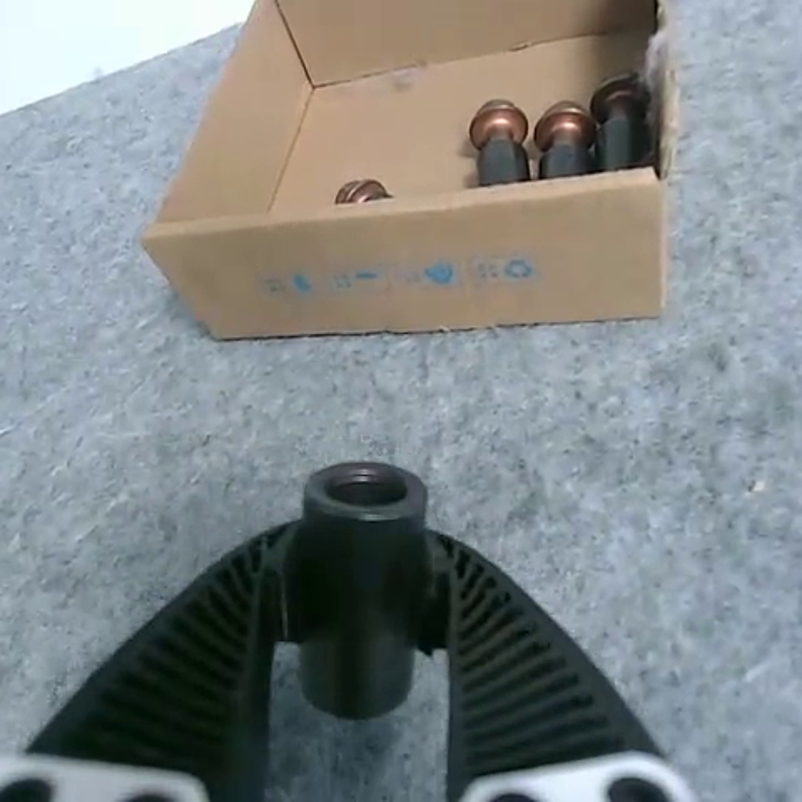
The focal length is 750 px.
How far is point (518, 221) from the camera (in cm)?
19.6
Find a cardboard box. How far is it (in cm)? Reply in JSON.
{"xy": [415, 274], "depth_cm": 22.1}
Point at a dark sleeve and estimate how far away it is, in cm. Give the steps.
Position in the image: (366, 588)
Endpoints: (281, 595), (436, 585)
Apparent span = sqrt((436 - 281)**2 + (595 - 585)**2) = 155 px
Actual span ~ 2.4 cm
Distance from the camera = focal length * actual span / apparent span = 750 * 2.4 / 155 = 11.6 cm
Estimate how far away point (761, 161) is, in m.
0.239
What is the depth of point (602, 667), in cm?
17.0
